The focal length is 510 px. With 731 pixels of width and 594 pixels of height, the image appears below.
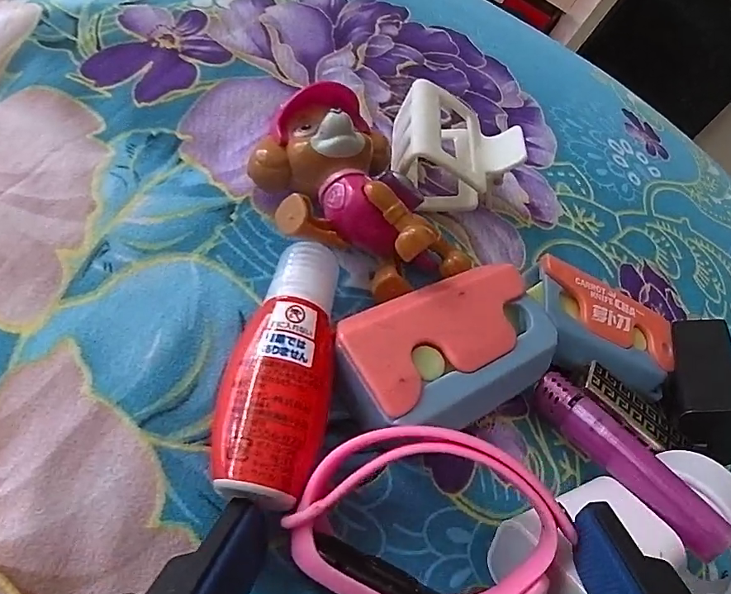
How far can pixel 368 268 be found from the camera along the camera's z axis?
6.73 inches

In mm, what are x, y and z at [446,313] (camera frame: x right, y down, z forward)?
(23, 5, 145)

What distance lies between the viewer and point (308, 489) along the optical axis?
4.33 inches

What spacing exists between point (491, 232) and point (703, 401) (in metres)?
0.108

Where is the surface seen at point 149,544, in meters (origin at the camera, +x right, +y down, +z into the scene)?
(-0.053, 0.057, 0.103)

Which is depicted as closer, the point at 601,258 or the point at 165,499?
the point at 165,499

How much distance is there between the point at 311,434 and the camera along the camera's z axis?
118mm

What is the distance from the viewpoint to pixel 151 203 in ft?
0.511

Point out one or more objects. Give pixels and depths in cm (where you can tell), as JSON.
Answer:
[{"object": "white clip", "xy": [449, 143]}, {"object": "red bottle", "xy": [276, 391], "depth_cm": 11.9}, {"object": "black box", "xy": [709, 391], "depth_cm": 15.5}, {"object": "pink wristband", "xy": [416, 572]}, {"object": "purple tube", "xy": [631, 465], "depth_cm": 13.0}]

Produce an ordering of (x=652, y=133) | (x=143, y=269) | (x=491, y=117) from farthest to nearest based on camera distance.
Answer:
(x=652, y=133) → (x=491, y=117) → (x=143, y=269)

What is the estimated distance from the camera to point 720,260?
0.273 metres

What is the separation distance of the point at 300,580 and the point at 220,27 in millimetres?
237

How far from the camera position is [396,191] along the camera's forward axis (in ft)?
0.533

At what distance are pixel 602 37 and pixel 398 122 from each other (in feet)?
3.722

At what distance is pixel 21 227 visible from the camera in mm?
134

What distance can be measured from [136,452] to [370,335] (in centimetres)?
6.8

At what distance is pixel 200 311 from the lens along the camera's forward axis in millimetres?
141

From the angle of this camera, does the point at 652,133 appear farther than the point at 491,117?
Yes
